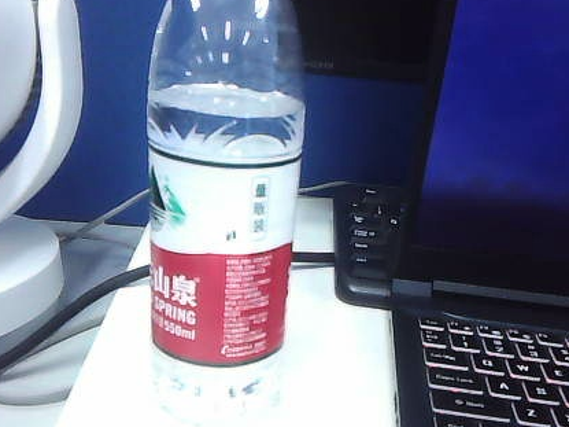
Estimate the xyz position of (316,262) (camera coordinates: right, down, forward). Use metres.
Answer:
(0.023, 0.036, 0.448)

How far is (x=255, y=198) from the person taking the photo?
23.6 centimetres

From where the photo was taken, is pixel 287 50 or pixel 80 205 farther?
pixel 80 205

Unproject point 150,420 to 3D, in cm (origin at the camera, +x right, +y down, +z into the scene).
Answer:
(-5.9, 9.1, 27.1)

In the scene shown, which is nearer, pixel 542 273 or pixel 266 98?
pixel 266 98

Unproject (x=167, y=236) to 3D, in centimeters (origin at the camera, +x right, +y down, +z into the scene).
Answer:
(-4.5, 0.9, 24.3)

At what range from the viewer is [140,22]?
0.55 metres

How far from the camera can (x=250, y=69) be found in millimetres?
226

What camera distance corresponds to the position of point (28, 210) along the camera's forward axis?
619 mm

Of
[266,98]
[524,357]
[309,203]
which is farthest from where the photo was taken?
[309,203]

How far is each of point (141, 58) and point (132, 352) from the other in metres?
0.32

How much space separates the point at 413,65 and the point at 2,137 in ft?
0.91

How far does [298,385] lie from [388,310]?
108 millimetres

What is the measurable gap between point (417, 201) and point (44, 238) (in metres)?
0.27

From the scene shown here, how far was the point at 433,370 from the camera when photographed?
0.29m

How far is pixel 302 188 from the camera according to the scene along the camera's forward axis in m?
0.61

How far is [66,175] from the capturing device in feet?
1.97

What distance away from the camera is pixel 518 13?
1.048 ft

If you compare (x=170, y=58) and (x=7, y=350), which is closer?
(x=170, y=58)

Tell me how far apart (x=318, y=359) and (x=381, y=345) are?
0.04m

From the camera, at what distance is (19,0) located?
367 mm

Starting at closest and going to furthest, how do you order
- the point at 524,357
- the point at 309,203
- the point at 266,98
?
the point at 266,98 < the point at 524,357 < the point at 309,203

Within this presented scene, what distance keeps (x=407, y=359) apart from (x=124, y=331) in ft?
0.50
